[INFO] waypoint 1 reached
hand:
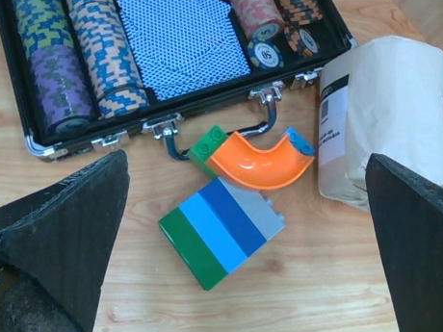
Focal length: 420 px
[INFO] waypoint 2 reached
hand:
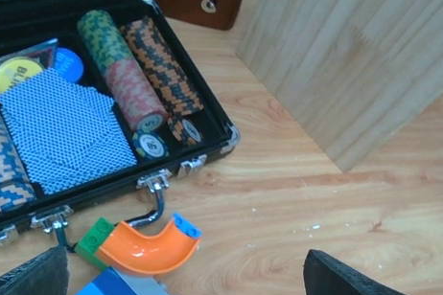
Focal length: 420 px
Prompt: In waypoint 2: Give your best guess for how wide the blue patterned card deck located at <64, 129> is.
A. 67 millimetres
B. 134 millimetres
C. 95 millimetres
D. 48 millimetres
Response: C.

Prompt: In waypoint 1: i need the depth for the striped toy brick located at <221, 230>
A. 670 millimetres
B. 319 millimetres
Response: B.

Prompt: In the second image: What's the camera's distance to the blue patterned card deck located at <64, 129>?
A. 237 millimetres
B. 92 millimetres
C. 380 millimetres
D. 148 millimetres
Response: C.

